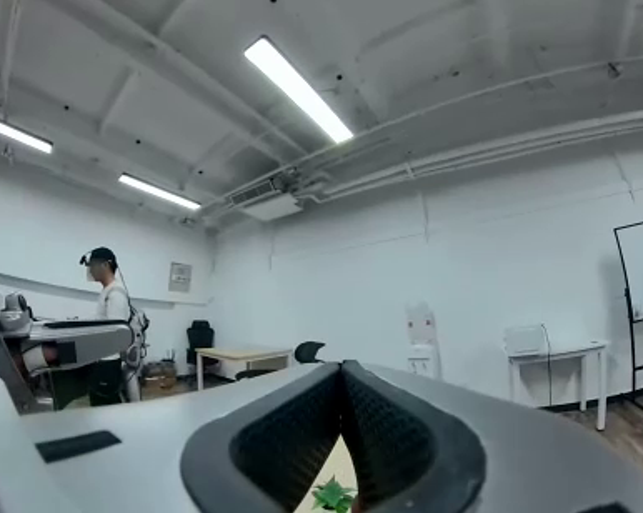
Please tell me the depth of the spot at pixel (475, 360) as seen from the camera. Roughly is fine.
2.21 m, roughly.
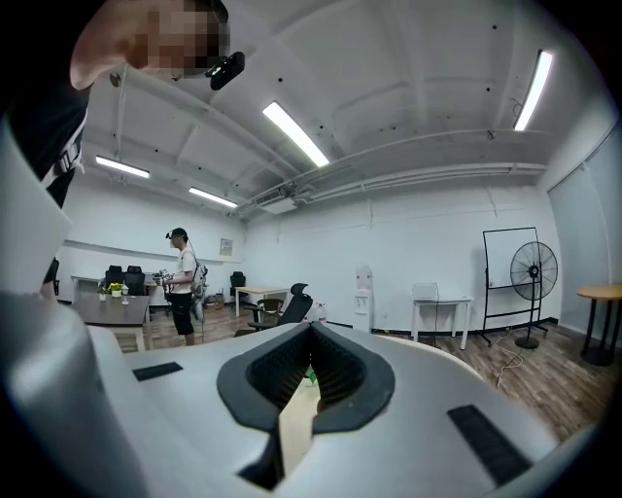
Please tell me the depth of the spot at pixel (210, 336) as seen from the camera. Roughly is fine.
2.01 m, roughly.
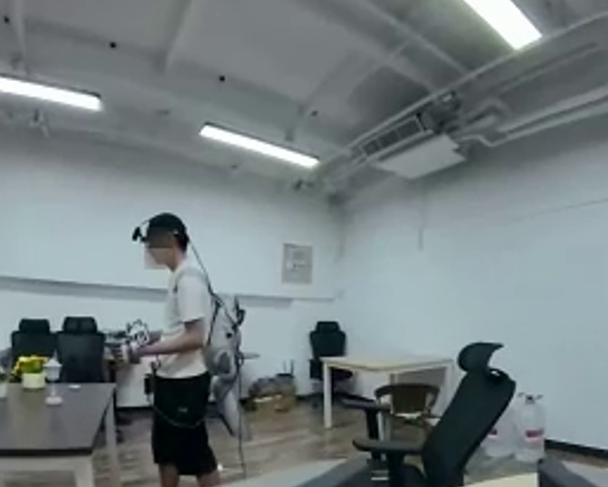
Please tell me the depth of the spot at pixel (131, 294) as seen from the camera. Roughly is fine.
4.37 m, roughly.
